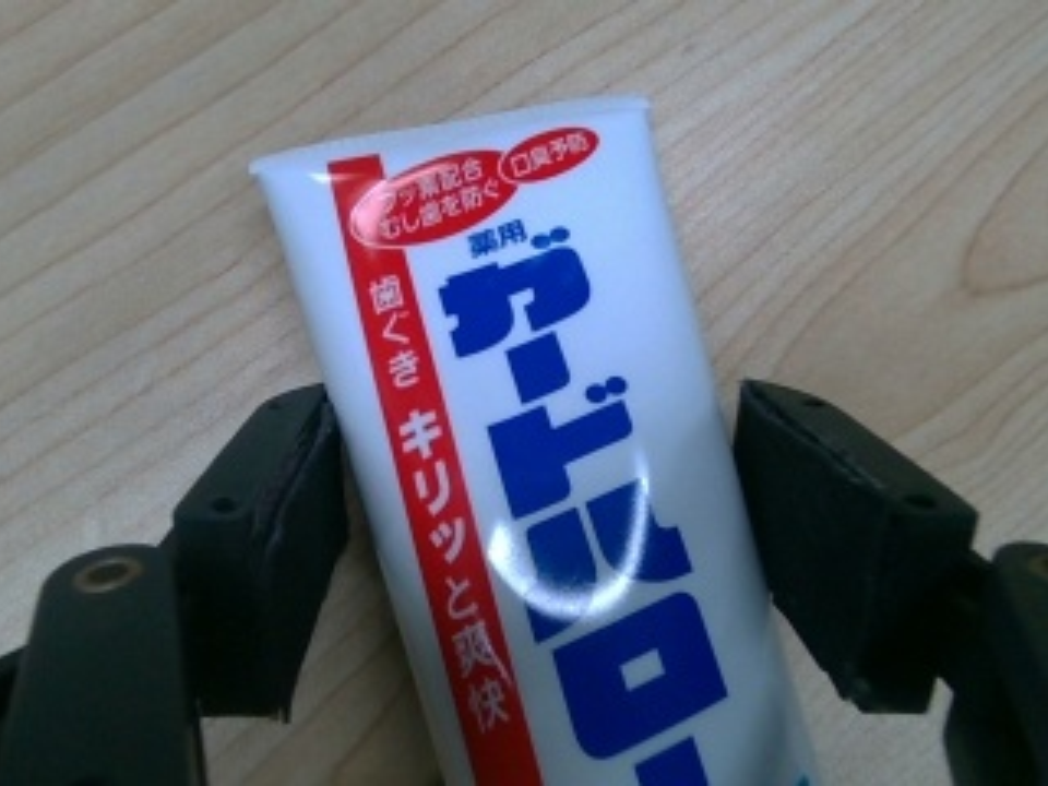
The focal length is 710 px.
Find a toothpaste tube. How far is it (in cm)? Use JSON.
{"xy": [476, 230], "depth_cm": 9.8}
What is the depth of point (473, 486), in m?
0.079
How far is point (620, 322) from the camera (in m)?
0.098
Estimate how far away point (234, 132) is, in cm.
11.7
